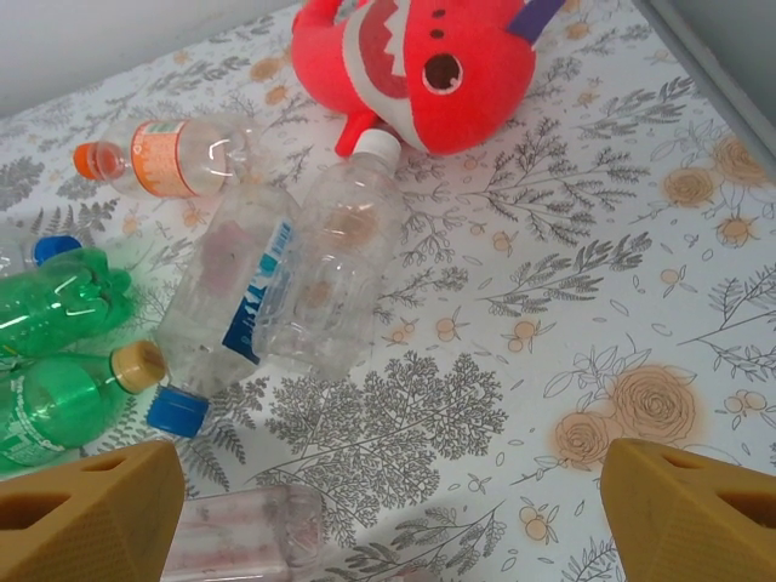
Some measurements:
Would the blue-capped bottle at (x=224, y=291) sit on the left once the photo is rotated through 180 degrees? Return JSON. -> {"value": "no"}
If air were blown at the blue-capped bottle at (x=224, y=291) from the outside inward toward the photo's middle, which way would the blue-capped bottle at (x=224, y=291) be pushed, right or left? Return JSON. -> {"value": "right"}
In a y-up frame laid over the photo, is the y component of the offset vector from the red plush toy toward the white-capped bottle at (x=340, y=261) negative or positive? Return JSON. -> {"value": "negative"}
